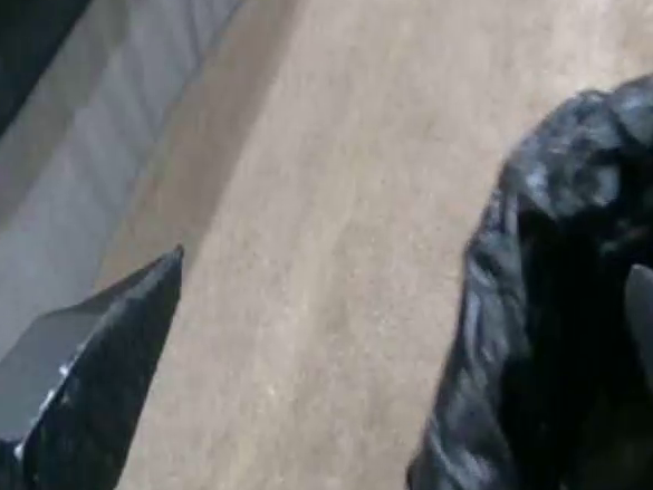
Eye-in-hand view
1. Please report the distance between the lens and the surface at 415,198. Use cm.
54.6 centimeters
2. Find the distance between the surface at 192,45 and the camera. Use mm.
665 millimeters
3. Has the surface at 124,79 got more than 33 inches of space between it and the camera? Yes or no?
no
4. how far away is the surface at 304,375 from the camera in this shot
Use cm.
47.8 centimeters
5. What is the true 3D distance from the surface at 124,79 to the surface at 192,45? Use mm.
121 millimeters
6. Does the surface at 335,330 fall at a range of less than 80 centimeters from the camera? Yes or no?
yes
